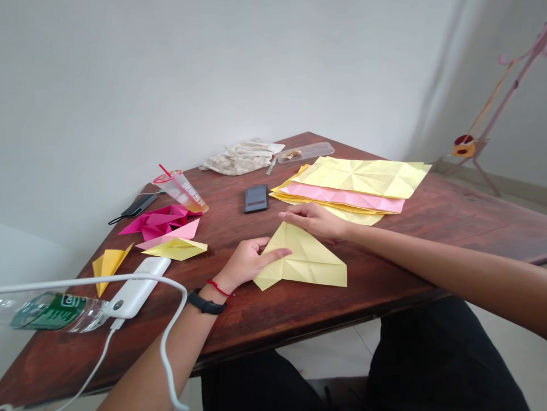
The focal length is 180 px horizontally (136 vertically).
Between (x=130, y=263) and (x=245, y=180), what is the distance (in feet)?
1.58

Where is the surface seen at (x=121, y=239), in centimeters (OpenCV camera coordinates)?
(-48.5, 14.3, 54.0)

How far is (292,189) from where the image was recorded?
513 millimetres

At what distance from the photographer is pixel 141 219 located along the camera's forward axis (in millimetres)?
557

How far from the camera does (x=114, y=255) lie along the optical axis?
0.45 metres

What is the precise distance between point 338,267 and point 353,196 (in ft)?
0.74

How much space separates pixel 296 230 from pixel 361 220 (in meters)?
0.16

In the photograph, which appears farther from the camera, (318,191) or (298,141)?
(298,141)

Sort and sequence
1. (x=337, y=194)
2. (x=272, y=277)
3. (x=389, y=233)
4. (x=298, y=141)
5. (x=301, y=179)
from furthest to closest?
(x=298, y=141)
(x=301, y=179)
(x=337, y=194)
(x=272, y=277)
(x=389, y=233)

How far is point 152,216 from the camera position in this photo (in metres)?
0.52

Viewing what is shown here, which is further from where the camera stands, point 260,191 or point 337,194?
point 260,191

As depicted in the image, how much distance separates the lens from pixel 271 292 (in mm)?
310

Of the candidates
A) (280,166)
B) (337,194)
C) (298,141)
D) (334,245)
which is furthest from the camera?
(298,141)

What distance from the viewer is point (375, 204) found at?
0.40 m

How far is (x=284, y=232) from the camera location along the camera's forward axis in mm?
325

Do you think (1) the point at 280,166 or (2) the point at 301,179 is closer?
(2) the point at 301,179

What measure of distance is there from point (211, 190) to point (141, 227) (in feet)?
0.93

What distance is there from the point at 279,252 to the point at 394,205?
0.920 feet

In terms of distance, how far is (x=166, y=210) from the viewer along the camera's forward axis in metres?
0.57

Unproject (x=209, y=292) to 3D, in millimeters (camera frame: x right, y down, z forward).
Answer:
(-97, 176, 267)

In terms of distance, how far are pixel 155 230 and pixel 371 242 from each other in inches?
21.09

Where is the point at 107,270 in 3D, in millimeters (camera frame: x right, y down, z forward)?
(-417, 217, 425)

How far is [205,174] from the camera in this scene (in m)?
0.82
